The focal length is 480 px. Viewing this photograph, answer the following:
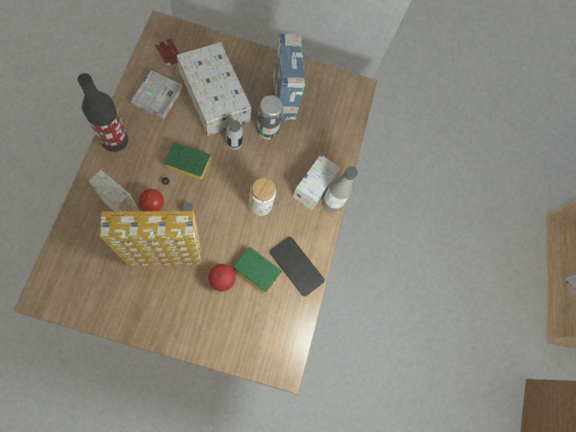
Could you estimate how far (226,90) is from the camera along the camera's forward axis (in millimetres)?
1350

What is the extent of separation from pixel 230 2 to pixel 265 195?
77.0 centimetres

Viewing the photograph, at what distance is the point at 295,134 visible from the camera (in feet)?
4.682

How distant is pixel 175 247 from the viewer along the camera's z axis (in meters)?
1.080

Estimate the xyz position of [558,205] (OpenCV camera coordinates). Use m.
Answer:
(1.222, -0.047, 2.160)

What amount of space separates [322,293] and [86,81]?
779 mm

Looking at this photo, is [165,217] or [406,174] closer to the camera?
[165,217]

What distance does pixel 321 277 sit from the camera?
1297 mm

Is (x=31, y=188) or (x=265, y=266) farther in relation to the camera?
(x=31, y=188)

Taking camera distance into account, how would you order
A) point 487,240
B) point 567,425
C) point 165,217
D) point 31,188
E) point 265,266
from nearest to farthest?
point 165,217 → point 265,266 → point 567,425 → point 31,188 → point 487,240

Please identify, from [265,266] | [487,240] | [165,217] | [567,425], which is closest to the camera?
[165,217]

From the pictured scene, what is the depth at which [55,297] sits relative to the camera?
120.7 cm

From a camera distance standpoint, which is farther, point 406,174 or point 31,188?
point 406,174

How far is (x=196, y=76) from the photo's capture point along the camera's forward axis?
1.353 meters

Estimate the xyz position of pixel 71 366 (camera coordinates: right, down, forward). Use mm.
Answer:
(-779, 542, 1720)

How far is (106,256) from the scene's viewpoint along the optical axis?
1.253 meters

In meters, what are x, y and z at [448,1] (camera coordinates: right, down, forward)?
(0.821, -1.097, 2.443)

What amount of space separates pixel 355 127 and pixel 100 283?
2.791 ft

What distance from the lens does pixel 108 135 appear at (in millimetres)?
1250

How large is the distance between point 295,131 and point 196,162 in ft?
1.023

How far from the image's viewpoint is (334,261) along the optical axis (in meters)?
1.956

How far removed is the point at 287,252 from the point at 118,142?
0.550 metres

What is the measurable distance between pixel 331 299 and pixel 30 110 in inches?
57.99
